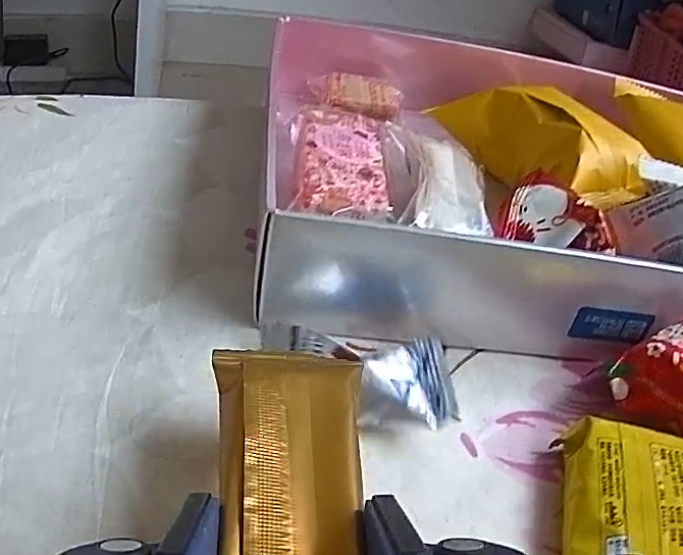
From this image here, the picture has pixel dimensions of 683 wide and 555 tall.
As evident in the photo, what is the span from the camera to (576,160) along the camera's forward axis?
0.995 feet

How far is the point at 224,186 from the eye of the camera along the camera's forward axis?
32.0cm

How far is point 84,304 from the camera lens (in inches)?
9.71

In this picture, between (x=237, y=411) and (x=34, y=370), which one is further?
(x=34, y=370)

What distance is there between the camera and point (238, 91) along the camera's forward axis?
1.136 meters

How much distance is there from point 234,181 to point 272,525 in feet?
0.666

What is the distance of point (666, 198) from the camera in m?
0.270

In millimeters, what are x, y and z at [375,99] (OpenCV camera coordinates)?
(17, -87, 364)

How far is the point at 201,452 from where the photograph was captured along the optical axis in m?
0.209

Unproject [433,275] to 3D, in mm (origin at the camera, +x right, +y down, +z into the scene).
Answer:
(29, -1, 242)

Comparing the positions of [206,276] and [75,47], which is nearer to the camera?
[206,276]

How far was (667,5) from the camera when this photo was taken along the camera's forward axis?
982 mm

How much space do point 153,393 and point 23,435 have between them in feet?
0.137

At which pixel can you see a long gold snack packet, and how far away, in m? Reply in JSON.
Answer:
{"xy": [285, 459], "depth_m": 0.158}

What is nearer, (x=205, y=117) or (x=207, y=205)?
(x=207, y=205)

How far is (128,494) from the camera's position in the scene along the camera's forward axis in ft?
0.632

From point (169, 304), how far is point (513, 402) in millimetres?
121

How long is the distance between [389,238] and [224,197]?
103mm

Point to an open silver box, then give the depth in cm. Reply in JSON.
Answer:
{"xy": [501, 285], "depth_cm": 24.5}
